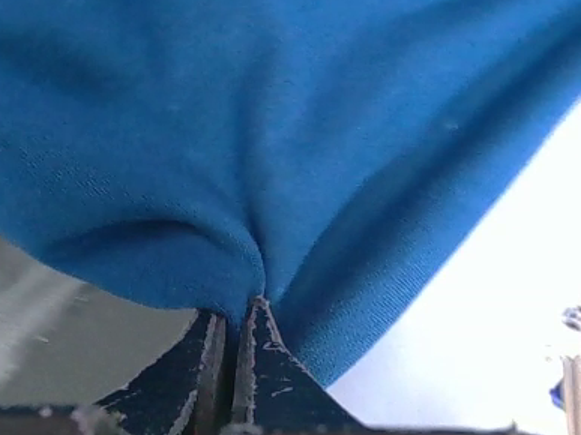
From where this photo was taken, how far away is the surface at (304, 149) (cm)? 16.3 centimetres from the camera.
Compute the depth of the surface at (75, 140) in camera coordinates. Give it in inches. 5.8 inches, roughly.
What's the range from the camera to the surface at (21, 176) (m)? Around 0.145 metres.
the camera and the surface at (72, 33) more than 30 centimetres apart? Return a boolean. false
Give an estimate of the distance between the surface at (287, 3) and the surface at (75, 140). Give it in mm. It comes to 66 millimetres.
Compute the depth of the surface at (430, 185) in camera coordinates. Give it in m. About 0.172 metres.
